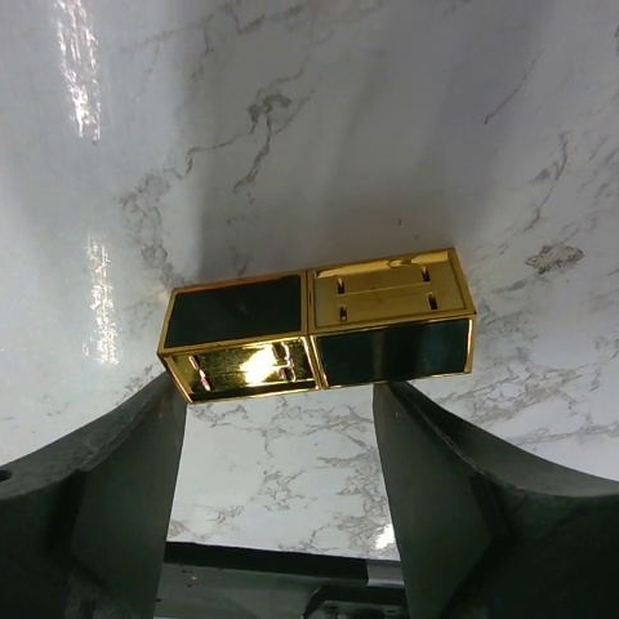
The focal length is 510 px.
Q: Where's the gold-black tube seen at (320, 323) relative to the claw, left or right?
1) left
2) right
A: 2)
